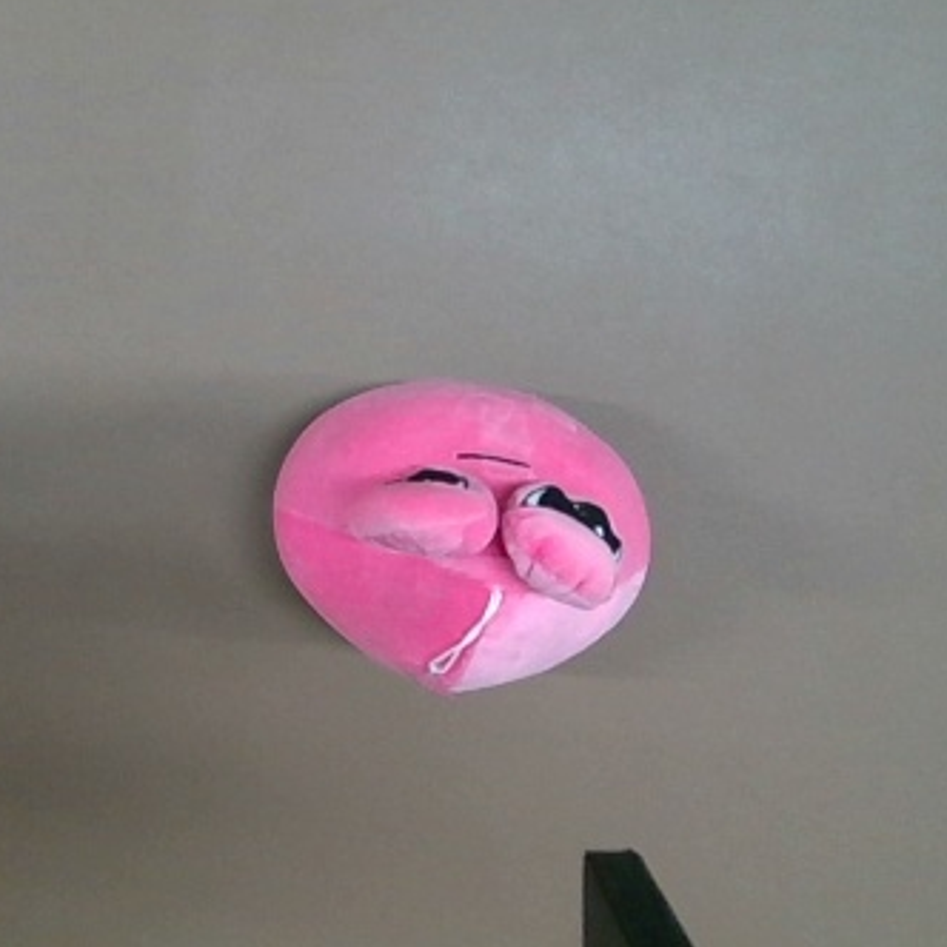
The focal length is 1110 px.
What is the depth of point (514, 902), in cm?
67.5
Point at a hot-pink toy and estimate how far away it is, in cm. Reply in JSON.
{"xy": [460, 526], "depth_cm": 44.2}
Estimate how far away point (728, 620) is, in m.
0.63
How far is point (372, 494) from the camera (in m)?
0.46
